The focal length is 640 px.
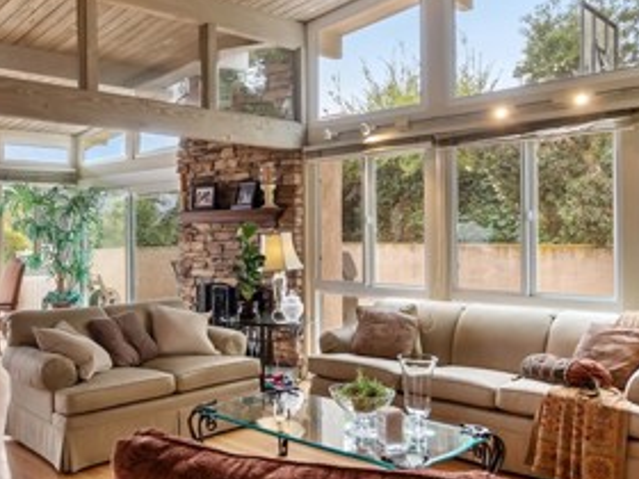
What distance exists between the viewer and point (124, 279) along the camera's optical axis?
816cm

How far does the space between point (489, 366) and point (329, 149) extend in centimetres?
237

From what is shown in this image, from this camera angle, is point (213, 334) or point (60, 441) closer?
point (60, 441)

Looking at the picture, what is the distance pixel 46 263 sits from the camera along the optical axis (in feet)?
26.3

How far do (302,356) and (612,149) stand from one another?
118 inches

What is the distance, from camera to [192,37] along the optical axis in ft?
19.6

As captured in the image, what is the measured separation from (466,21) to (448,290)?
2116mm

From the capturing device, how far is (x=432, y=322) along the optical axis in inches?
197

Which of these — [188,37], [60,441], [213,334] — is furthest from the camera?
[188,37]

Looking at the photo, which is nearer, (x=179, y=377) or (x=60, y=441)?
(x=60, y=441)

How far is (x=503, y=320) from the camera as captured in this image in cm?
477

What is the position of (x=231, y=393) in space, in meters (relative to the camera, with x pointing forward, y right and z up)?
(4.40, -0.63, -1.07)

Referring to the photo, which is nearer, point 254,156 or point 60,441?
point 60,441

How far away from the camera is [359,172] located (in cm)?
601

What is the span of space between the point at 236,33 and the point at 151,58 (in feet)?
3.65

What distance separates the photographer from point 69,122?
4182 mm

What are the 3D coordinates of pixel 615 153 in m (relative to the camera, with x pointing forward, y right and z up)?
(4.77, 1.86, 0.56)

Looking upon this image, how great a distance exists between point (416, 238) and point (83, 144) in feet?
17.4

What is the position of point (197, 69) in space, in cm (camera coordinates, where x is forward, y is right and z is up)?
(604, -119, 163)

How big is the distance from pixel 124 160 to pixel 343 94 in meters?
3.31

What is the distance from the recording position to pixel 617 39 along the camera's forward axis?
4.83 m

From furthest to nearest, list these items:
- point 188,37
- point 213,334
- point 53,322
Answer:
1. point 188,37
2. point 213,334
3. point 53,322

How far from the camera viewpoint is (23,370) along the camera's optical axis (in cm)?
361
